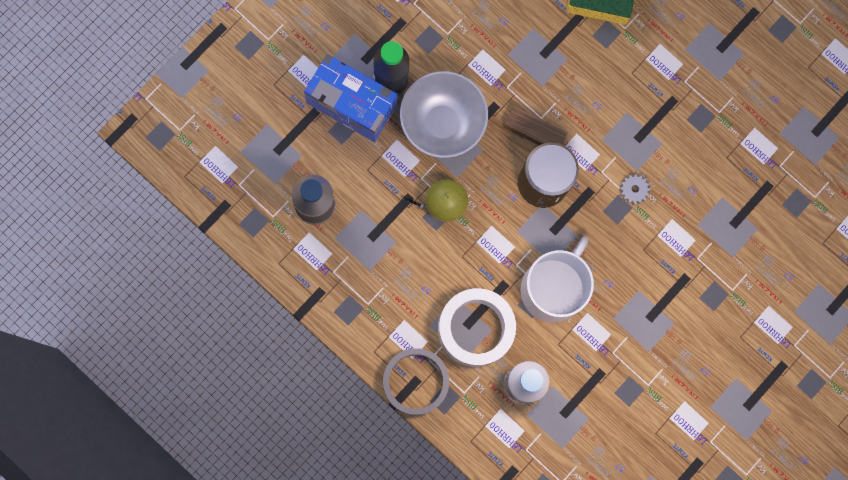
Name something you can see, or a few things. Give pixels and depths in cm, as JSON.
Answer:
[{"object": "bottle", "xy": [391, 67], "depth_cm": 191.7}]

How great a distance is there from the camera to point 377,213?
2015 millimetres

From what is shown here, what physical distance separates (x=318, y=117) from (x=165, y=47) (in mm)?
1037

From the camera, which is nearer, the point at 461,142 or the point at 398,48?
the point at 398,48

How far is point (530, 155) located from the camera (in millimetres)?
1925

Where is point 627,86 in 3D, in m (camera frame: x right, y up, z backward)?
(0.299, 0.225, -2.056)

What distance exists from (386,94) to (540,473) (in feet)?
1.887

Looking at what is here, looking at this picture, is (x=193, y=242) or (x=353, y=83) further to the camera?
(x=193, y=242)

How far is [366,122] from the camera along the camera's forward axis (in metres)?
1.961

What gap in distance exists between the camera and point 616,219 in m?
2.026

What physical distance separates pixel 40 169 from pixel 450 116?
1.215m

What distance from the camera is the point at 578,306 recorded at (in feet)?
6.544

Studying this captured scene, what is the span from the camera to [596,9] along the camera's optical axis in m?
2.031

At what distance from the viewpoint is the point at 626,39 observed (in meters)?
2.066

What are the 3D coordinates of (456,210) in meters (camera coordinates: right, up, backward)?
(0.046, 0.042, -1.970)

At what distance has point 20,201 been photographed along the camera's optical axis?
2.904 metres

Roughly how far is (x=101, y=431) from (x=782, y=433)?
43.73 inches

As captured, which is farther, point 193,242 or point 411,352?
point 193,242
